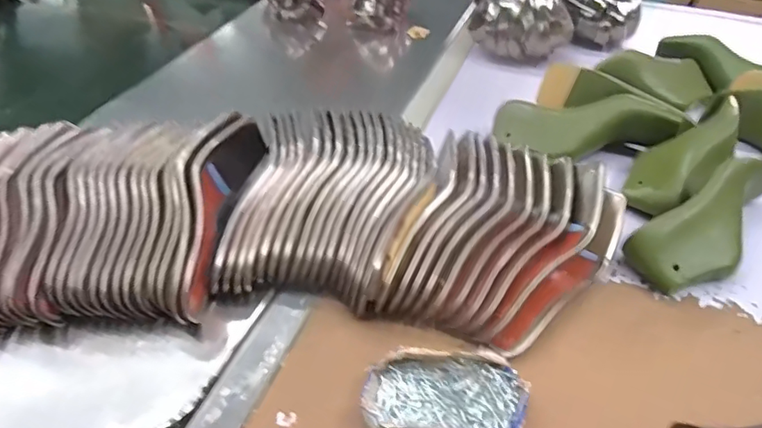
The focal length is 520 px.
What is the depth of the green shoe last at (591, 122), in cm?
66.3
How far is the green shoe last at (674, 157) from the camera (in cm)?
64.9
